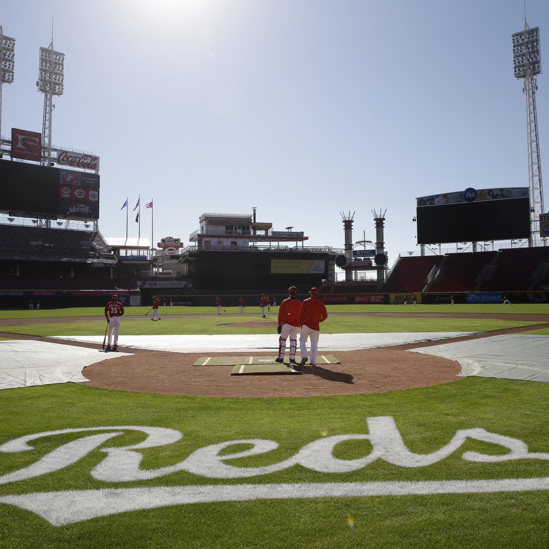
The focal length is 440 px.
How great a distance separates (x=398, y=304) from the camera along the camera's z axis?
5666cm

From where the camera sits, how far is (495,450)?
16.3 ft

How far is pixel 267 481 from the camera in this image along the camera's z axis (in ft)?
14.0

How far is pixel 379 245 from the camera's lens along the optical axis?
7344cm

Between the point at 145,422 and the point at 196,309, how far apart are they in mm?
48117

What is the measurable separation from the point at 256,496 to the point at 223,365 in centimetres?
793

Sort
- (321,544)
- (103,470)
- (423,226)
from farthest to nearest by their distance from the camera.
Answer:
(423,226), (103,470), (321,544)

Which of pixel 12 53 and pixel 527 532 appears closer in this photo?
pixel 527 532

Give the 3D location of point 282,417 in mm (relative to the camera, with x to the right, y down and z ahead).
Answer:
(120, 2137, 6645)

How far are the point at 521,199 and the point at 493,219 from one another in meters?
4.08

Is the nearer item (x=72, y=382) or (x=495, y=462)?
(x=495, y=462)

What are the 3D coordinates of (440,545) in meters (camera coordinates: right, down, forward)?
(1.19, 1.94, 3.18)

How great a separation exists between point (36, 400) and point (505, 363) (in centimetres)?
1043

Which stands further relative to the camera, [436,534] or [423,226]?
[423,226]

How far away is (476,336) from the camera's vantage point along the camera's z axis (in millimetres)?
18422

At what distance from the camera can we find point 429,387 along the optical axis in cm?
873

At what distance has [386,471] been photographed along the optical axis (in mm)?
4477

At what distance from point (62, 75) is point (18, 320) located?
178 ft

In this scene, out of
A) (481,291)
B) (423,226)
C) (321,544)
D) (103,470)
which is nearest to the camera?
(321,544)

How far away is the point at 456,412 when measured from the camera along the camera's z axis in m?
6.69

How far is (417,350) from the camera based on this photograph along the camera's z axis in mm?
14461

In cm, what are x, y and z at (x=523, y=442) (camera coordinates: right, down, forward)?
(293, 197, 523)

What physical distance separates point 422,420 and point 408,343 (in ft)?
34.9
